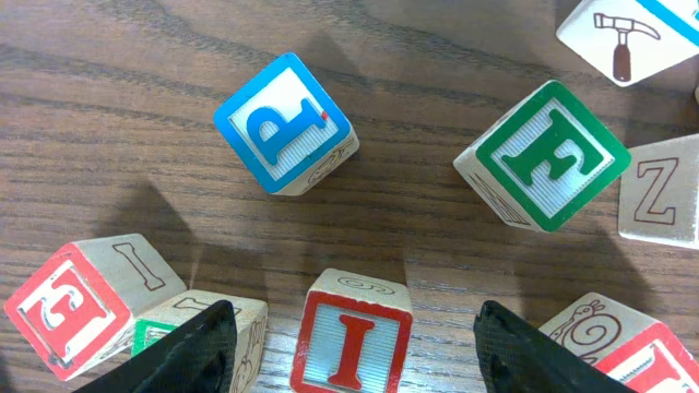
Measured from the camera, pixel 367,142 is 126mm away.
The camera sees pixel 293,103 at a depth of 97mm.
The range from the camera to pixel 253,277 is 129mm.
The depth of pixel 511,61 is 122mm.
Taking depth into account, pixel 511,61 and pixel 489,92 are 13mm apart.
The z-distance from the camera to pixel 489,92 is 123mm.
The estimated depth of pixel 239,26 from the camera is 131mm.
